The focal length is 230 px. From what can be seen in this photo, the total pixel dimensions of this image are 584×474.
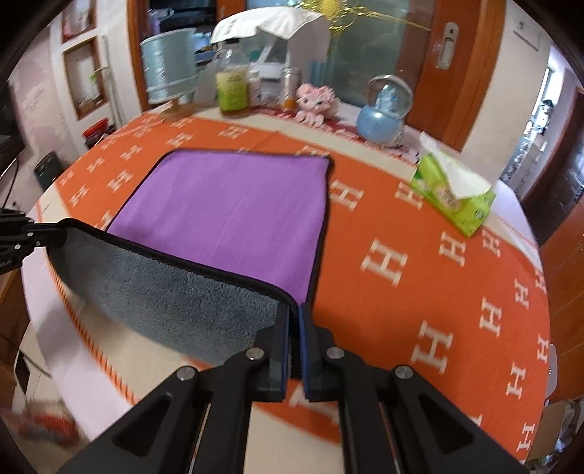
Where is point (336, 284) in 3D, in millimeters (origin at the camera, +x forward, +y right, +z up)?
(215, 43, -34)

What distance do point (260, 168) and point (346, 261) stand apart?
7.15 inches

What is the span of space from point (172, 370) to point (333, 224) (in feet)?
0.758

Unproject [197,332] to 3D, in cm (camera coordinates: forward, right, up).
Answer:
(14.9, -7.1, -6.1)

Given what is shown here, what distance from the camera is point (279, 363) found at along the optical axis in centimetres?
7.5

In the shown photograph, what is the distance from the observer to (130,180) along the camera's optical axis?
299 millimetres

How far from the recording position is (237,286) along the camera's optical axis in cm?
14.9

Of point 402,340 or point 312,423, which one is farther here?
point 402,340

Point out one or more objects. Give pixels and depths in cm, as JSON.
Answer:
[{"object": "orange cloth", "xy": [420, 255], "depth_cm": 24.1}]

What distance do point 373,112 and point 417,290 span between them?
34.7 centimetres

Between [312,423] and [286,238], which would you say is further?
[286,238]

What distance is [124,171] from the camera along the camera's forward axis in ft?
1.037

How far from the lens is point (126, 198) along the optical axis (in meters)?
0.273

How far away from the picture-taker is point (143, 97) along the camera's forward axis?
89.6cm

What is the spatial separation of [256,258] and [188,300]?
0.287ft

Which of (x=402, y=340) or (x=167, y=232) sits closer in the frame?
(x=402, y=340)

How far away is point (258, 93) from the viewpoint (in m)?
0.467

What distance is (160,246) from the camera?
22.3 centimetres
